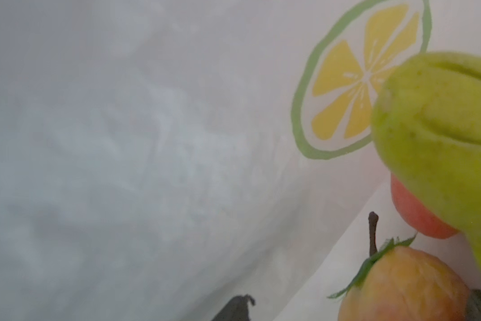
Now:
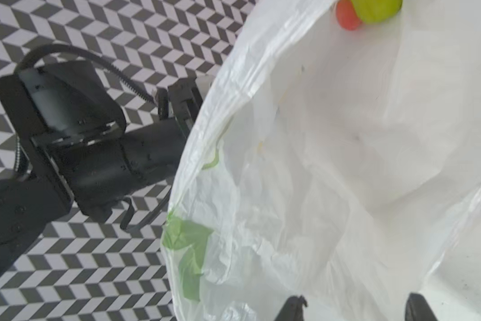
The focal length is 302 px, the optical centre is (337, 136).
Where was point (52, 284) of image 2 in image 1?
out of view
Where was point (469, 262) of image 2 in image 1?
out of view
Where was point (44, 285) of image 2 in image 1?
out of view
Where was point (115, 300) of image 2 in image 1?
out of view
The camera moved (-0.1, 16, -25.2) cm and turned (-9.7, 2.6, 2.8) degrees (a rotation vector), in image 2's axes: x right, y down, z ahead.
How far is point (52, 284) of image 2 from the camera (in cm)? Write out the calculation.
In image 1: out of view, so can't triangulate
Estimated depth ~ 49.8 cm
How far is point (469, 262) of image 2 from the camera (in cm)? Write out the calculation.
In image 1: out of view, so can't triangulate
Estimated depth ~ 25.5 cm
